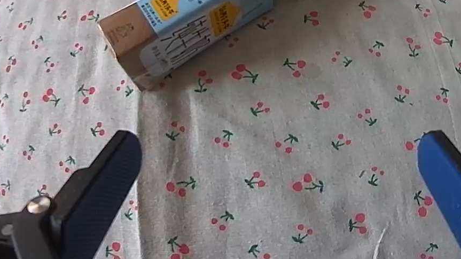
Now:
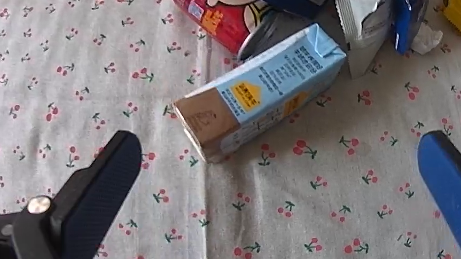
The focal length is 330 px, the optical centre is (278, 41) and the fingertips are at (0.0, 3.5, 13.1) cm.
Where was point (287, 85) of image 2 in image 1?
out of view
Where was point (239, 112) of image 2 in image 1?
[155, 22]
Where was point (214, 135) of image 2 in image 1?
[130, 46]
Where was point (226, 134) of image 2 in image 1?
[143, 45]
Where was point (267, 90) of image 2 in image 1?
out of view
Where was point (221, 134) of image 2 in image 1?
[138, 44]
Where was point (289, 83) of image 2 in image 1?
out of view
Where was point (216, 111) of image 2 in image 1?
[133, 24]
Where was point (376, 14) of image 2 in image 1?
out of view
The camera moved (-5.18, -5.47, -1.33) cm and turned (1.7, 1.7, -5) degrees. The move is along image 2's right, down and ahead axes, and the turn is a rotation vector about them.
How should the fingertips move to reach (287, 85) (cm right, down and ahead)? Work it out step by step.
Same point in image 1: out of view, so can't triangulate
Depth by eye ≈ 20.8 cm
Right of the camera = (x - centre x) * depth / focal length = (287 - 278) * 20.8 / 330 = 0.6 cm
Down from the camera = (y - centre y) * depth / focal length = (85 - 41) * 20.8 / 330 = 2.8 cm
Offset = (right, down, depth) - fingertips = (0.6, 2.8, 20.8) - (0.0, 3.5, 13.1) = (0.6, -0.7, 7.7) cm
Between the fingers? no
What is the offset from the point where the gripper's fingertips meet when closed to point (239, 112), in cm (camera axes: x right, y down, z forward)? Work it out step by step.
Same point in image 1: (155, 22)
Lens distortion: small
With the camera's turn undone = (155, 22) rotated by (-1.7, -1.7, 5) degrees = (146, 20)
Parallax in x = 146 - 239 = -93 px
Pixels from centre = 146 - 278 = -132 px
Depth = (focal length * move right - pixels from centre * move ahead) / parallax = (330 * (-5.18) - (-132) * (-1.33)) / (-93) = (-1709.4 - 175.56) / (-93) = -1884.96 / (-93) = 20.3 cm
Right of the camera ≈ -2.5 cm
Down from the camera ≈ 4.5 cm
Offset = (right, down, depth) - fingertips = (-2.5, 4.5, 20.3) - (0.0, 3.5, 13.1) = (-2.5, 1.0, 7.2) cm
Between the fingers? no
